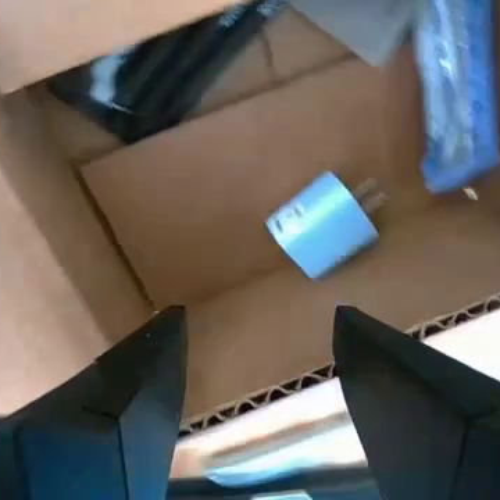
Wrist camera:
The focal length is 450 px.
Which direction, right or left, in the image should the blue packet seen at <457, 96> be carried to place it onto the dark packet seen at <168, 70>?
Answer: Left
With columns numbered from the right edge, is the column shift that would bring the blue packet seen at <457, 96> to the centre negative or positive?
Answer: Positive
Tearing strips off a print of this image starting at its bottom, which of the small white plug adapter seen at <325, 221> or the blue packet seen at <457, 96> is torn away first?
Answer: The small white plug adapter
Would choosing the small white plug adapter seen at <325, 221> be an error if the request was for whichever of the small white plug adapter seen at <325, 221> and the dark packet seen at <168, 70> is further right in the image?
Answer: No
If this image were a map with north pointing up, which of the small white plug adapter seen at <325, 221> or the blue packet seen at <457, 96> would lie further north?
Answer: The blue packet
